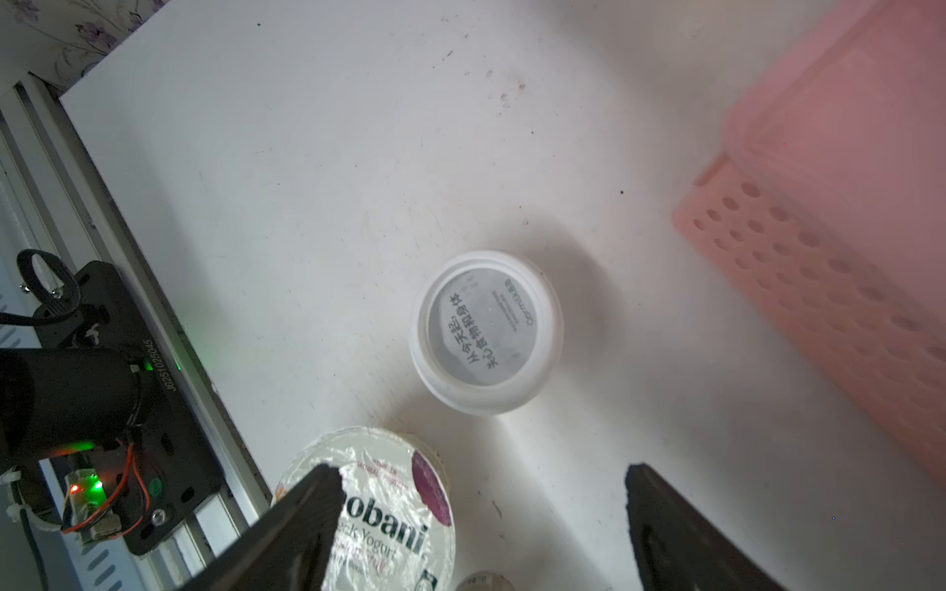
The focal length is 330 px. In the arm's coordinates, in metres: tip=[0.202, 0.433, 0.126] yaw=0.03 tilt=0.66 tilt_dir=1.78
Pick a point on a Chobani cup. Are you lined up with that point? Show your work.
Chobani cup: pixel (395, 540)
Spot straight below the gripper: (498, 417)
Gap right in the image ≈ -0.045 m
Gap up in the image ≈ -0.045 m
Image right, in the arm's axes = (cos(yaw), sin(yaw)) = (cos(0.03), sin(0.03)) = (1.000, 0.030)
Image up, in the arm's axes = (-sin(yaw), cos(yaw)) = (-0.030, 1.000)
Move = gap right * image right + gap up * image up = -0.045 * (1.000, 0.030) + (-0.045) * (-0.030, 1.000) = (-0.044, -0.046) m
Goal = tip + move = (0.202, 0.433) + (-0.044, -0.046) = (0.158, 0.387) m
Distance to move = sqrt((-0.044)^2 + (-0.046)^2) = 0.064 m
Lined up (within 0.02 m)? 0.064 >= 0.02, so no
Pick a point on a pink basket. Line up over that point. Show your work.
Pink basket: pixel (757, 216)
Spot straight below the gripper: (498, 417)
Gap right in the image ≈ 0.128 m
Gap up in the image ≈ 0.099 m
Image right, in the arm's axes = (cos(yaw), sin(yaw)) = (cos(0.03), sin(0.03)) = (1.000, 0.030)
Image up, in the arm's axes = (-sin(yaw), cos(yaw)) = (-0.030, 1.000)
Move = gap right * image right + gap up * image up = 0.128 * (1.000, 0.030) + 0.099 * (-0.030, 1.000) = (0.125, 0.103) m
Goal = tip + move = (0.202, 0.433) + (0.125, 0.103) = (0.327, 0.536) m
Distance to move = sqrt(0.125^2 + 0.103^2) = 0.162 m
Already lined up (within 0.02 m)? 0.162 >= 0.02, so no
